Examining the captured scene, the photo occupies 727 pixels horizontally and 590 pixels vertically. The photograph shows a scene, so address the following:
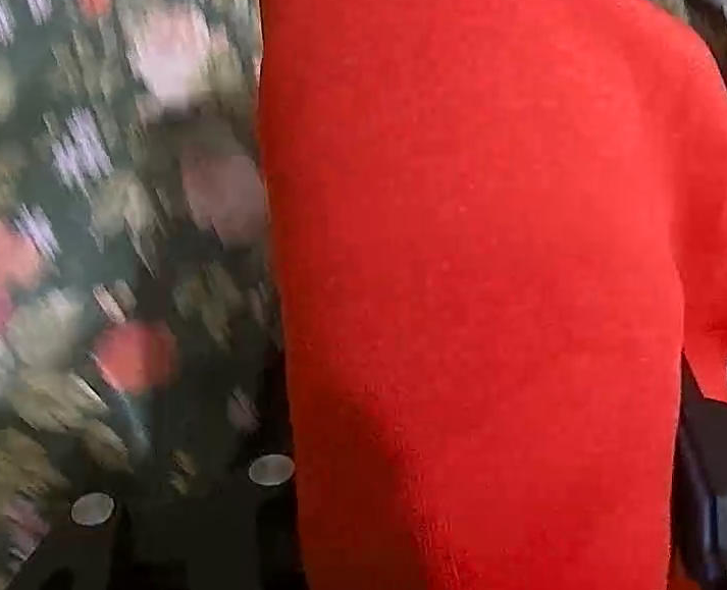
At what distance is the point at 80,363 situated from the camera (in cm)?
18.7

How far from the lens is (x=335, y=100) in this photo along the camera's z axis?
0.080 m

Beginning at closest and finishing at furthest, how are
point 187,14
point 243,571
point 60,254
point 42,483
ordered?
point 243,571 < point 42,483 < point 60,254 < point 187,14

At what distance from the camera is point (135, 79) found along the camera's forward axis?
233 mm

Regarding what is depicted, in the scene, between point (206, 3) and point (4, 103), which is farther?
point (206, 3)

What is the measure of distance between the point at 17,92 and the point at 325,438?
21.3cm

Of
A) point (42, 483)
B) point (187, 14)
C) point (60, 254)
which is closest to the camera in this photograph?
point (42, 483)

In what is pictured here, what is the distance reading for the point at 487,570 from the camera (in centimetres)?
6.5

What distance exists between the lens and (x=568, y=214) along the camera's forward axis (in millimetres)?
74

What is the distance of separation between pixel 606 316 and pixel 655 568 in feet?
0.115

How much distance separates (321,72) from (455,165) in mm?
24

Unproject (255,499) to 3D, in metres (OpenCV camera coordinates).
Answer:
(-0.016, 0.028, 0.082)

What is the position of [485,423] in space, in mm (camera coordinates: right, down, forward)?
(13, 15, 69)

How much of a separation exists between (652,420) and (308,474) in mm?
44

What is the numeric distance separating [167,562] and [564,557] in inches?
2.00

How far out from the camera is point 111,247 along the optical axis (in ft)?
0.678

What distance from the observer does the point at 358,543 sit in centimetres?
6.9

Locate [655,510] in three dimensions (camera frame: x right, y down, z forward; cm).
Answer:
(3.5, 2.9, 7.1)

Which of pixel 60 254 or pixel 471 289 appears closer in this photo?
pixel 471 289

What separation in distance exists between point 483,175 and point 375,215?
0.55 inches

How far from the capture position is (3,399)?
6.67 inches

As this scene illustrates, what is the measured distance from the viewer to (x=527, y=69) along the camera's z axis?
0.078 m

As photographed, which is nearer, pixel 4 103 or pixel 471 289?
pixel 471 289
